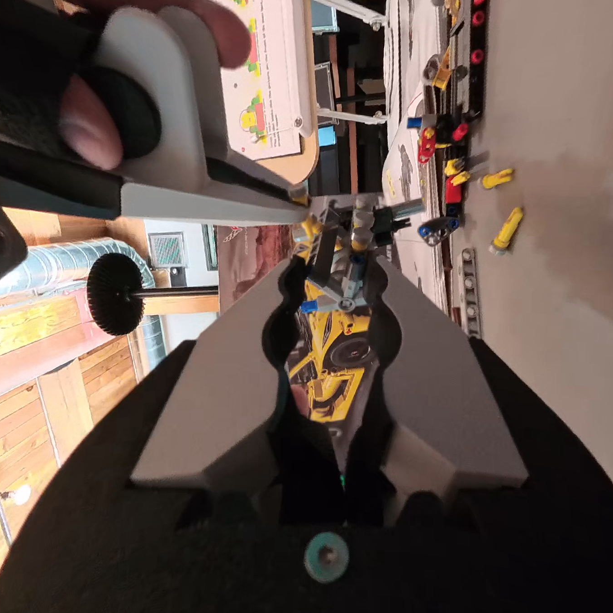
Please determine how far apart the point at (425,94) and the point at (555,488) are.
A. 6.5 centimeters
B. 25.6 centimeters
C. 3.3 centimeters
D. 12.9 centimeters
B
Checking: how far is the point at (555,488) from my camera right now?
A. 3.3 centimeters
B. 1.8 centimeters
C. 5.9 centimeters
C
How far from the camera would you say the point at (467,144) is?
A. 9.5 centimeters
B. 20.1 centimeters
B
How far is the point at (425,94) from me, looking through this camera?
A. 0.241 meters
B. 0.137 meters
A
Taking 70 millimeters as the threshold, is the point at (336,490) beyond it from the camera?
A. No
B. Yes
B
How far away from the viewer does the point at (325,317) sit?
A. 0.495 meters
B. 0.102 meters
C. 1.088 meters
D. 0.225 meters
A
